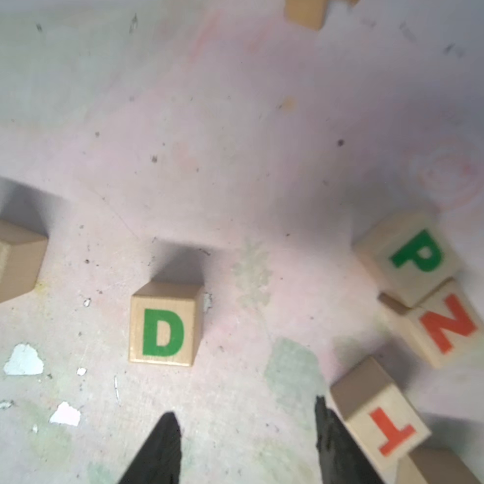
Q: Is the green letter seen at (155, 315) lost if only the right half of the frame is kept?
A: yes
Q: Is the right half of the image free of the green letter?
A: yes
